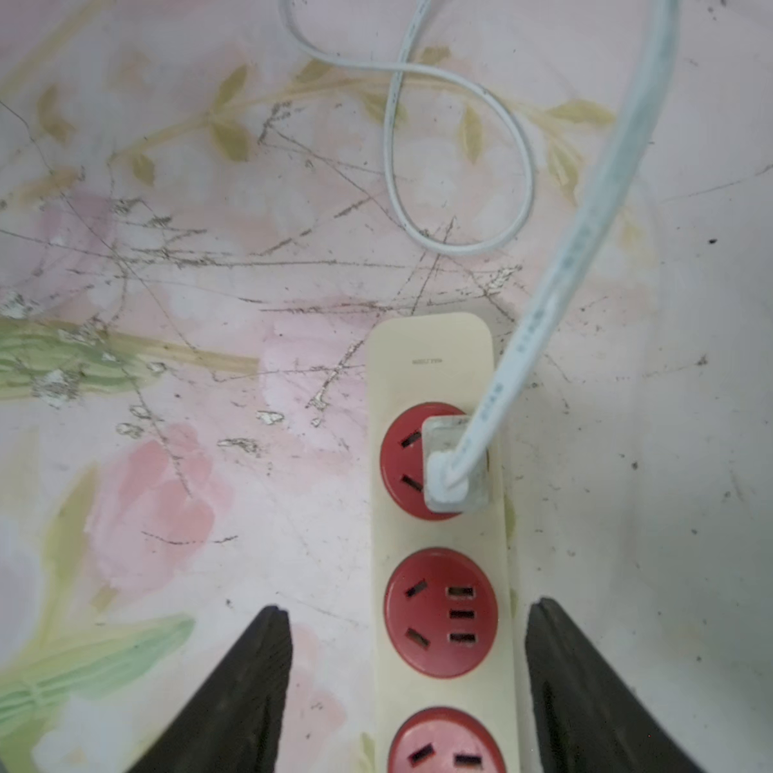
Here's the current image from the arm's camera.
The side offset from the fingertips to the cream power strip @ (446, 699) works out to 0.5in right.
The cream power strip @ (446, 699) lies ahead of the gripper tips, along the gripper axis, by 0.8in.
